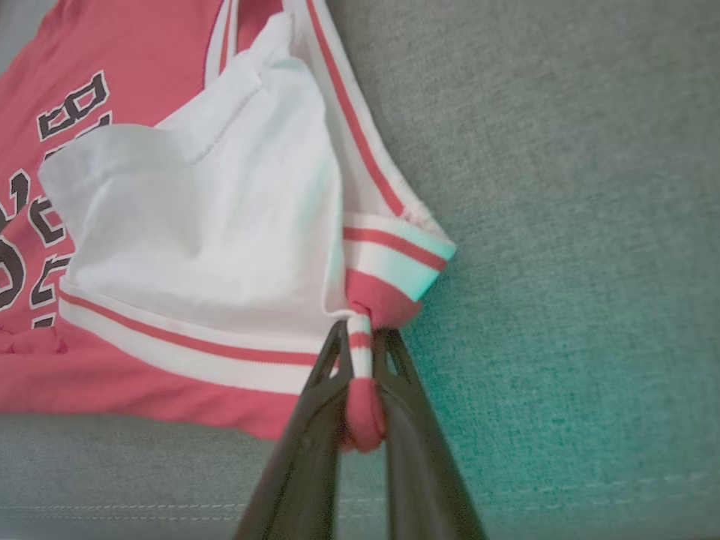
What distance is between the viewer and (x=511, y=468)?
10.2 centimetres

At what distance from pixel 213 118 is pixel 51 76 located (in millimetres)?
156

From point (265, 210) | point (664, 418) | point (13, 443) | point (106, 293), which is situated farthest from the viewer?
point (13, 443)

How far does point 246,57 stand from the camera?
0.495ft

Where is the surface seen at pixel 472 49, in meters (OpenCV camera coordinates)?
(0.035, -0.069, 0.120)

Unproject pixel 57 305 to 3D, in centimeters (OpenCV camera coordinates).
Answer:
(-15.2, 1.8, 18.1)

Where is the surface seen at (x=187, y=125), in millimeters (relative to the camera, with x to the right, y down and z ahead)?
(-73, -61, 160)

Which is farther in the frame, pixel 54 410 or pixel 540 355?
pixel 54 410

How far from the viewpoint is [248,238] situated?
13.8 centimetres

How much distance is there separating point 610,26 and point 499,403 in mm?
111

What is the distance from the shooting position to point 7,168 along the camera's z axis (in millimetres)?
224

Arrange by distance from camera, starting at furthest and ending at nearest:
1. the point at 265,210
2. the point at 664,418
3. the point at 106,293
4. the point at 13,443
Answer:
1. the point at 13,443
2. the point at 106,293
3. the point at 265,210
4. the point at 664,418

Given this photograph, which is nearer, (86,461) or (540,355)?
(540,355)

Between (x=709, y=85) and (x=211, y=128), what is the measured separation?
0.530 feet

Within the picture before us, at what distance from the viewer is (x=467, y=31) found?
0.122 m

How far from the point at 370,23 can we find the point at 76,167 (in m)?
0.139

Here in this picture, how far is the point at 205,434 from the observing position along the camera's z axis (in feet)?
0.486

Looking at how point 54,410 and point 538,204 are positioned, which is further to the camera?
point 54,410

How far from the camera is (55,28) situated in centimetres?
23.4

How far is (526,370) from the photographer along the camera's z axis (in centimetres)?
10.4

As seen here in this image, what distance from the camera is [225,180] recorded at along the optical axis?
0.487ft

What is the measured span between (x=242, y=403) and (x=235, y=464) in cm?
2.8

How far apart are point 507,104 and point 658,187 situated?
47 millimetres
